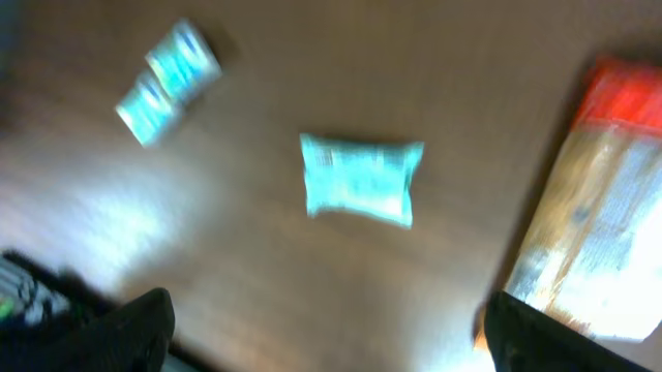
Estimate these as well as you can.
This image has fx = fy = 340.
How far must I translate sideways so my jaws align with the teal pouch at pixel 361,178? right by 3.5 cm
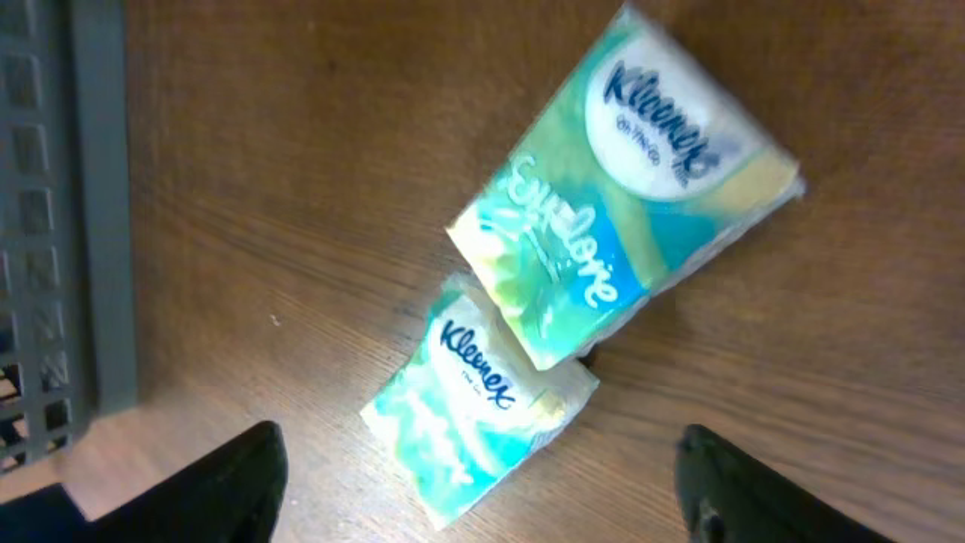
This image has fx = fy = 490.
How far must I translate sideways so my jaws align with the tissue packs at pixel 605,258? right by 2.9 cm
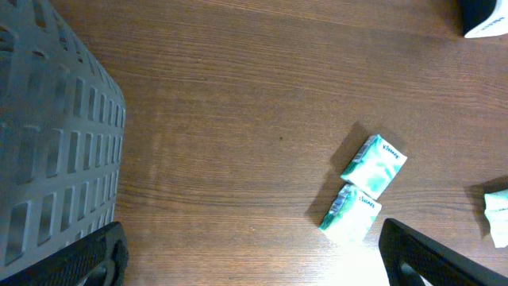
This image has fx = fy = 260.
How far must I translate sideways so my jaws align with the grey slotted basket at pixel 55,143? left by 11.3 cm
